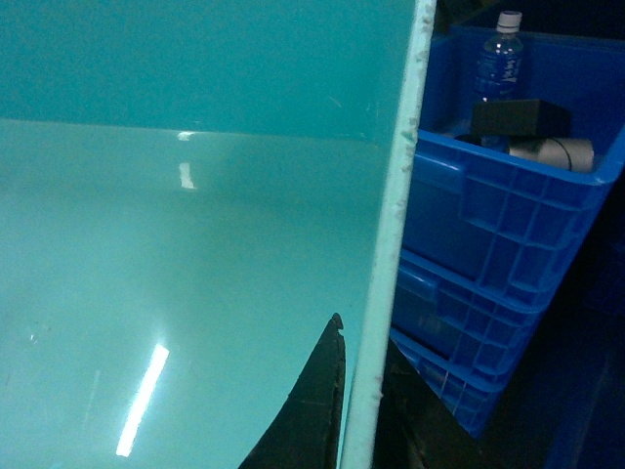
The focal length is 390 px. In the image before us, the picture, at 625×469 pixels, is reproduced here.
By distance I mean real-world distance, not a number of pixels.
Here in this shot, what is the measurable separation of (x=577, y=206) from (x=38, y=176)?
0.376 metres

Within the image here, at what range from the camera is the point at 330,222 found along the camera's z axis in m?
0.172

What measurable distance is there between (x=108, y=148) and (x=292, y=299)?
4.93 inches

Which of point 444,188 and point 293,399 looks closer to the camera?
point 293,399

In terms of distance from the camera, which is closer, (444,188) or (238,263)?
(238,263)

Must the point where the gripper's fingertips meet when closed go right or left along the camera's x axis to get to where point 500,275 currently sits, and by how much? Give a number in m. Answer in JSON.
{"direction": "right", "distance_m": 0.183}

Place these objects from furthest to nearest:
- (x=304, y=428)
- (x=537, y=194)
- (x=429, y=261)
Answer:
(x=429, y=261)
(x=537, y=194)
(x=304, y=428)

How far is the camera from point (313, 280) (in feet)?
0.538

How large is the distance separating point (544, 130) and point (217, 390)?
1.861 ft

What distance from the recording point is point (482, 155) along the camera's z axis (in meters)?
0.341

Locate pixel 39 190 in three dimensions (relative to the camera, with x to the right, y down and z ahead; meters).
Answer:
(-0.141, -0.027, 0.198)

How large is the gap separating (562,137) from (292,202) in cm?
54.3

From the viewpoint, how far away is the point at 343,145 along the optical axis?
0.588 ft

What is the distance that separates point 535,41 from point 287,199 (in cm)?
64.8

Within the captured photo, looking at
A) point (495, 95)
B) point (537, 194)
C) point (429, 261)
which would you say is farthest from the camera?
point (495, 95)

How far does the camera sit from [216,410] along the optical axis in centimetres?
15.3

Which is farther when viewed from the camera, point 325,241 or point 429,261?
point 429,261

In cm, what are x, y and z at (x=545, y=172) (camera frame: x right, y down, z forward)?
(18.7, -5.7, 31.9)

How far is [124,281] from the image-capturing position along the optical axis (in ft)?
0.586

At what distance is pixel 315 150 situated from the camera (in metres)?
0.182

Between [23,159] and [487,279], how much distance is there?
0.413m

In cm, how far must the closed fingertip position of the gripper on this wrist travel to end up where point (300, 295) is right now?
6.4

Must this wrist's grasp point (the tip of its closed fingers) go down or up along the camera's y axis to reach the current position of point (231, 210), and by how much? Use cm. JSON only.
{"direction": "up", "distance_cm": 3.8}

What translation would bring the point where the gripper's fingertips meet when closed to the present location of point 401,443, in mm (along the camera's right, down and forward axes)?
(5, 11, -35)

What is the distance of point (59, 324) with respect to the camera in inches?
6.96

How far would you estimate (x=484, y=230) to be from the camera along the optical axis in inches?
15.31

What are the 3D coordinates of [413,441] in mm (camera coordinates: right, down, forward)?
(15, 32, 63)
